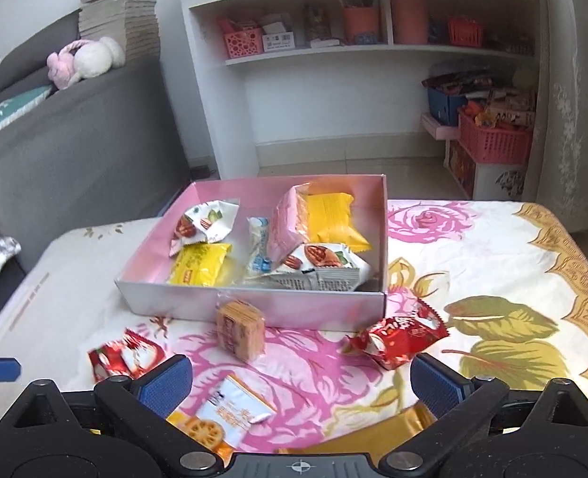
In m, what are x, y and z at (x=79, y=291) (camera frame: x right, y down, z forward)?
(-0.266, 0.058, 0.375)

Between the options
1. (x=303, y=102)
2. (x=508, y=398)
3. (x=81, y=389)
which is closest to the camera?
(x=508, y=398)

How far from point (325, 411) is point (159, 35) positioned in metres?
1.21

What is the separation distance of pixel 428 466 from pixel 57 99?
84.7cm

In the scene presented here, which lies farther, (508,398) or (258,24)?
(258,24)

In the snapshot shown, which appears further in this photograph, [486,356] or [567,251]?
[567,251]

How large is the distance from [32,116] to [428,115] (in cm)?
114.1

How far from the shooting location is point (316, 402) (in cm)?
23.0

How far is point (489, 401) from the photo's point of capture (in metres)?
0.07

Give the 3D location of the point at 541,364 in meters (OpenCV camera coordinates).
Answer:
(0.196, 0.094, 0.215)

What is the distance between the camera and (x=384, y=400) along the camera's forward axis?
22.3 centimetres

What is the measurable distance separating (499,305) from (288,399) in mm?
196

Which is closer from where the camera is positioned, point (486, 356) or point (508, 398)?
point (508, 398)

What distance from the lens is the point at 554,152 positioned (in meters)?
0.62

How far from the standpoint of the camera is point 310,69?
3.573 ft

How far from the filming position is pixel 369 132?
121.7cm

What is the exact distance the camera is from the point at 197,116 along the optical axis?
1158 mm

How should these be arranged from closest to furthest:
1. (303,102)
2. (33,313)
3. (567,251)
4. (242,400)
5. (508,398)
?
1. (508,398)
2. (242,400)
3. (567,251)
4. (33,313)
5. (303,102)

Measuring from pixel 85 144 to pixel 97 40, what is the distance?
0.37m

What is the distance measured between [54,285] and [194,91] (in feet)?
2.99

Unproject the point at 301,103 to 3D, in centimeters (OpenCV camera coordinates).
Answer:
(2.5, -47.3, 117.0)

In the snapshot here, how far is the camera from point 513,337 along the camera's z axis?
0.798 ft

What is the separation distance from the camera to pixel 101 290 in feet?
1.21
